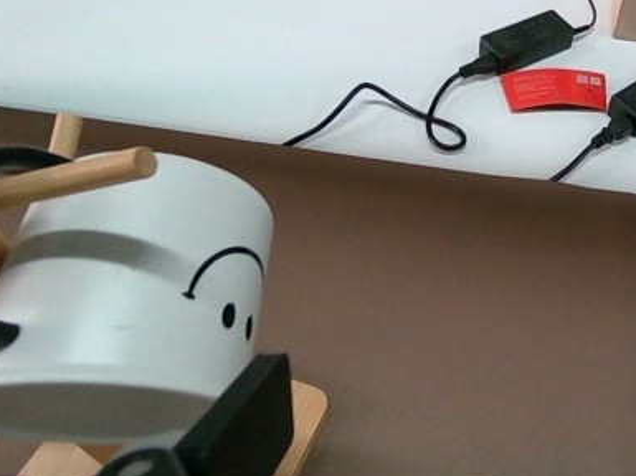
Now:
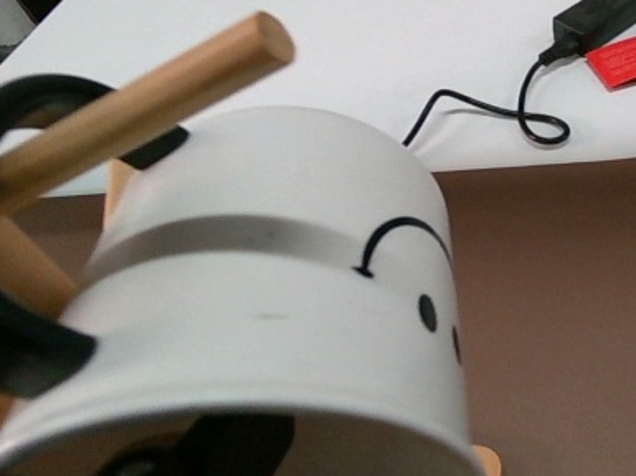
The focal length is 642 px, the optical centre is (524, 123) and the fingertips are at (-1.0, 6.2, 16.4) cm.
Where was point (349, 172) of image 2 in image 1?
[195, 210]
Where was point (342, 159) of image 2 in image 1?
[193, 200]
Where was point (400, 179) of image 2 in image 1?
[238, 217]
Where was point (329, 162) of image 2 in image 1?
[183, 201]
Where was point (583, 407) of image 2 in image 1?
[406, 372]
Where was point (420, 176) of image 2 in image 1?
[255, 212]
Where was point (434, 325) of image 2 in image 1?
[231, 323]
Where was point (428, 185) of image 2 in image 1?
[260, 218]
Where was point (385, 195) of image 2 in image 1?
[222, 231]
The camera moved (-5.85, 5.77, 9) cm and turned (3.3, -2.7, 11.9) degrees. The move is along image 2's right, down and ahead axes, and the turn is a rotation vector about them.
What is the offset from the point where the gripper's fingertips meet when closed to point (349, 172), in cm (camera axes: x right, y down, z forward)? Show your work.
In image 1: (195, 210)
Lens distortion: small
Corrected for the turn = (195, 210) rotated by (-3.3, 2.7, -11.9) degrees = (257, 308)
Parallax in y = 308 - 172 = 136 px
Pixels from centre = 308 - 123 = 185 px
Depth = (focal length * move down - pixels from centre * move ahead) / parallax = (642 * 5.77 - 185 * 9) / 136 = (3704.34 - 1665) / 136 = 2039.34 / 136 = 15.0 cm
Right of the camera = (x - centre x) * depth / focal length = (349 - 524) * 15.0 / 642 = -4.1 cm
Down from the camera = (y - centre y) * depth / focal length = (172 - 123) * 15.0 / 642 = 1.1 cm
Offset = (right, down, depth) - fingertips = (-4.1, 1.1, 15.0) - (-1.0, 6.2, 16.4) = (-3.1, -5.1, -1.4) cm
Is that point where the fingertips would close? no
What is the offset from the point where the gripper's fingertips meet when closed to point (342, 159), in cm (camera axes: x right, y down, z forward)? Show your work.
In image 1: (193, 200)
Lens distortion: small
Corrected for the turn = (193, 200) rotated by (-3.3, 2.7, -11.9) degrees = (253, 299)
Parallax in y = 299 - 159 = 140 px
Pixels from centre = 299 - 123 = 176 px
Depth = (focal length * move down - pixels from centre * move ahead) / parallax = (642 * 5.77 - 176 * 9) / 140 = (3704.34 - 1584) / 140 = 2120.34 / 140 = 15.1 cm
Right of the camera = (x - centre x) * depth / focal length = (342 - 524) * 15.1 / 642 = -4.3 cm
Down from the camera = (y - centre y) * depth / focal length = (159 - 123) * 15.1 / 642 = 0.8 cm
Offset = (right, down, depth) - fingertips = (-4.3, 0.8, 15.1) - (-1.0, 6.2, 16.4) = (-3.3, -5.4, -1.3) cm
Is that point where the fingertips would close? no
